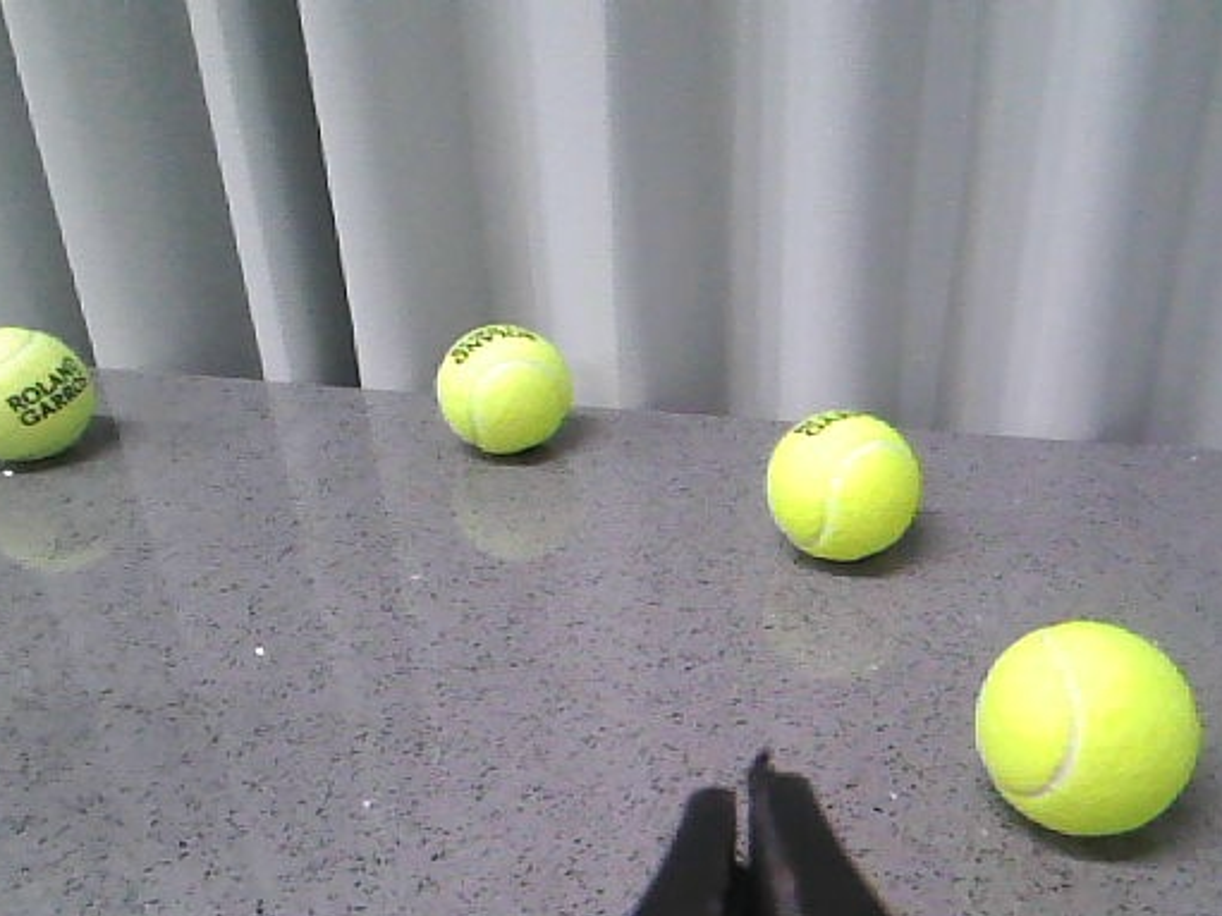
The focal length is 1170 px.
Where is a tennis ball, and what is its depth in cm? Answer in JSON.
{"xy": [1089, 730], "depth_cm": 34.2}
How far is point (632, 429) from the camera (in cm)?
66.4
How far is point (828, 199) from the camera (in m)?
0.606
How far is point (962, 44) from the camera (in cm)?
57.2
